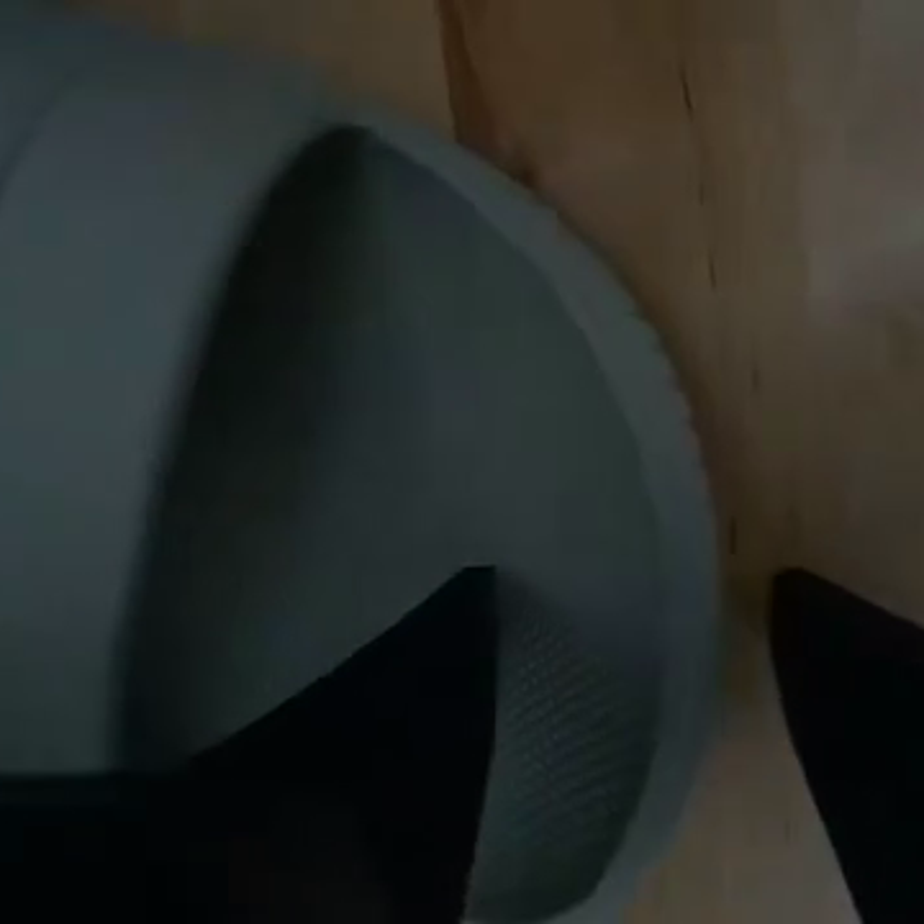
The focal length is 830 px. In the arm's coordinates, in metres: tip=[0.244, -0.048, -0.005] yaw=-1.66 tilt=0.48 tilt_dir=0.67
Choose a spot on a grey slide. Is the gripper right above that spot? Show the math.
Grey slide: pixel (109, 381)
Where the gripper would land: (638, 614)
Gap right in the image ≈ -0.047 m
Gap up in the image ≈ 0.029 m
Image right, in the arm's axes = (cos(yaw), sin(yaw)) = (cos(-1.66), sin(-1.66)) = (-0.089, -0.996)
Image up, in the arm's axes = (-sin(yaw), cos(yaw)) = (0.996, -0.089)
Move = gap right × image right + gap up × image up = -0.047 × (-0.089, -0.996) + 0.029 × (0.996, -0.089) = (0.033, 0.044) m
Target = tip + move = (0.244, -0.048) + (0.033, 0.044) = (0.277, -0.004) m
Distance to move = √(0.033² + 0.044²) = 0.055 m
Lined up (within 0.02 m)? 0.055 ≥ 0.02, so no
